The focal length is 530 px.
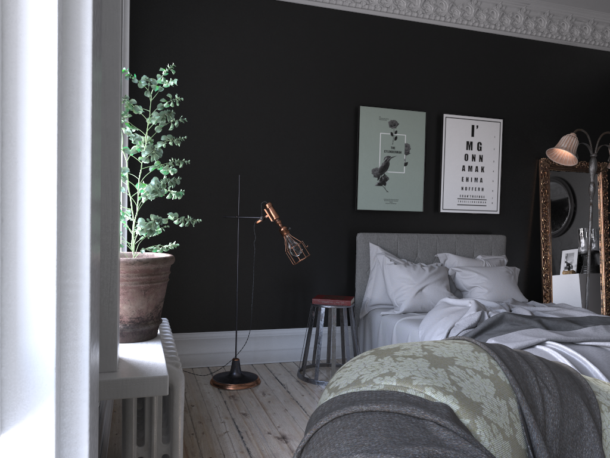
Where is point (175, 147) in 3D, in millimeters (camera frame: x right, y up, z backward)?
(-1194, 847, -4867)

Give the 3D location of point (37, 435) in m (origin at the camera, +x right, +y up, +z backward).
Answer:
(-0.29, -0.21, -0.57)

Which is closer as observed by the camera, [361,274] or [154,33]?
[154,33]

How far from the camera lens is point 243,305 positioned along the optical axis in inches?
202

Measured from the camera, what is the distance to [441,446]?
806mm

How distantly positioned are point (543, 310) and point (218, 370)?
9.15 feet

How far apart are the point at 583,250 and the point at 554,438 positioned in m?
5.76

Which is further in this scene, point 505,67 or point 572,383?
point 505,67

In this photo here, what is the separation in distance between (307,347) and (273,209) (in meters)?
1.27

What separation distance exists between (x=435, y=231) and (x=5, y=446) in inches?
215

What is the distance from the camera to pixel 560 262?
611cm

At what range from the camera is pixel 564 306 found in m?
4.74

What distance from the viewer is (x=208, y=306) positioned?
502cm

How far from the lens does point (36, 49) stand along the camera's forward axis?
0.56m

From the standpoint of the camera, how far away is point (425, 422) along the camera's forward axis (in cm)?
86

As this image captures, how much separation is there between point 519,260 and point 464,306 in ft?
7.39

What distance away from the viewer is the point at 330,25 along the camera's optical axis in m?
5.27

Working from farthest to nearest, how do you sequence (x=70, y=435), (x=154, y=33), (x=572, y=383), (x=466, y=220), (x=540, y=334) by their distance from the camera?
1. (x=466, y=220)
2. (x=154, y=33)
3. (x=540, y=334)
4. (x=572, y=383)
5. (x=70, y=435)

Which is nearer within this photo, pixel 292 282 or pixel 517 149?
pixel 292 282

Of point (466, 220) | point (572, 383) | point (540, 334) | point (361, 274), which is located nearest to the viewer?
point (572, 383)

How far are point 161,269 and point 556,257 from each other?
5.27 meters

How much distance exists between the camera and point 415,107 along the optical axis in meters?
5.60

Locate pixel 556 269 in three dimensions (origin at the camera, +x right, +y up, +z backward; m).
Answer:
(2.90, -0.35, -6.09)
